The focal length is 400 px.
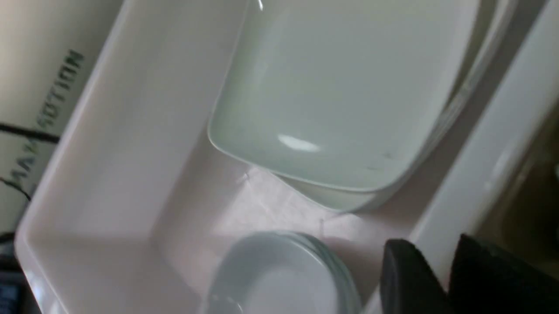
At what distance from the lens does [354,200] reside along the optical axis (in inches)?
12.42

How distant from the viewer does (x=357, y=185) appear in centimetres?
32.2

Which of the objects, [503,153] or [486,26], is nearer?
[503,153]

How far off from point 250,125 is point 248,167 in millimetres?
53

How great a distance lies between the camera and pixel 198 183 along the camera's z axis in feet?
1.650

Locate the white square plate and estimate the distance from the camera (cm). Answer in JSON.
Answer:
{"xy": [345, 87], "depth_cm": 36.0}

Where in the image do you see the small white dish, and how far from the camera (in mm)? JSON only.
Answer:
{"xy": [280, 278], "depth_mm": 329}

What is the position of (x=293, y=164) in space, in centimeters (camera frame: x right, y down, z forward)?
(0.5, 0.0, 37.3)

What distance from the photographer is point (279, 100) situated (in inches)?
16.17

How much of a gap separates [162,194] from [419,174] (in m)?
0.327

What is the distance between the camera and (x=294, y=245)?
0.999 ft

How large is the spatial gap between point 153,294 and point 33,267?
0.122 metres

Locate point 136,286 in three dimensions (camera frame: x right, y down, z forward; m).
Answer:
(-0.164, 0.133, 0.434)

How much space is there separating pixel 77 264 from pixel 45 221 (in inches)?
2.32

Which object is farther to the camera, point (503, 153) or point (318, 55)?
point (318, 55)

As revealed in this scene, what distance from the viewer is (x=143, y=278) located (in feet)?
1.478

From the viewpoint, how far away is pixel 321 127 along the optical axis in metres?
0.369

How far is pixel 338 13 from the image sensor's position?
37.4cm

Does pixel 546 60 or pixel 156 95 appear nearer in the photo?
pixel 546 60
